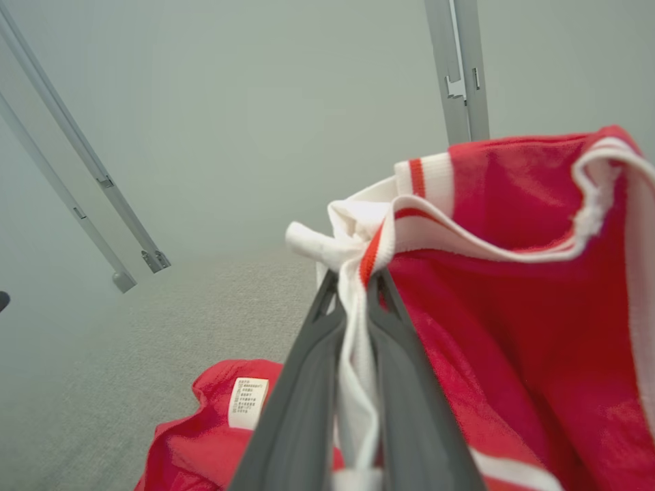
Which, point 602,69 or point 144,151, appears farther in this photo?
point 144,151

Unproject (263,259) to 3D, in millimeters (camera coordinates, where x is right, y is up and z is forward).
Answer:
(-94, -20, 503)

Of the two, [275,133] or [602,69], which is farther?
[275,133]

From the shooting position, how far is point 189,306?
44.1 centimetres

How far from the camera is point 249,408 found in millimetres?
230

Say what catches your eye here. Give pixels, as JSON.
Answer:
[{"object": "lifted red cloth", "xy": [523, 287]}, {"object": "pinched fabric", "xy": [353, 321]}]

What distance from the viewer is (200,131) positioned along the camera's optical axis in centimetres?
80.9

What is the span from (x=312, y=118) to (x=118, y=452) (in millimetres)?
604

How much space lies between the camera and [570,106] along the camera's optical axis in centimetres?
50.6

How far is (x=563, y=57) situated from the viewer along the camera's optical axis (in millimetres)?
477

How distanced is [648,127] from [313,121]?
56.4 cm

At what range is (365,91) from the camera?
613mm

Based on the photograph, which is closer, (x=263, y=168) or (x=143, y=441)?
(x=143, y=441)

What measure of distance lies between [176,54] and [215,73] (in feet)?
0.33

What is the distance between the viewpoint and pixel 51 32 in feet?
2.44

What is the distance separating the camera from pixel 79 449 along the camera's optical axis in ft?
0.96

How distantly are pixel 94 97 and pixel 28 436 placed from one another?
0.80 m

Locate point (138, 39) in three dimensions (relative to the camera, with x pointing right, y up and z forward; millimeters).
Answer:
(-415, 453, 740)
